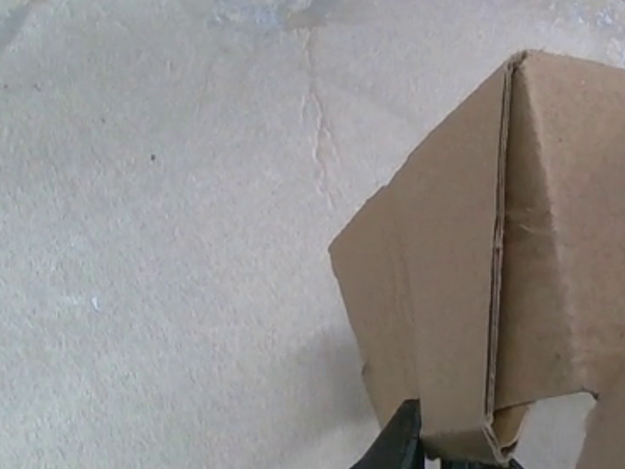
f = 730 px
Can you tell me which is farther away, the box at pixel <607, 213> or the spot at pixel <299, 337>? the spot at pixel <299, 337>
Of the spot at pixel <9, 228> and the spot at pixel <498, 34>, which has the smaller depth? the spot at pixel <9, 228>
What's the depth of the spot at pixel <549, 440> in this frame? 210 mm
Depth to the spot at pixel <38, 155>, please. 212 mm
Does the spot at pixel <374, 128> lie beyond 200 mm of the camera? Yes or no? yes
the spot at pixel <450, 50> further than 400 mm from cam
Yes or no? no
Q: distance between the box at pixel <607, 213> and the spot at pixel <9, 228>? 159 mm
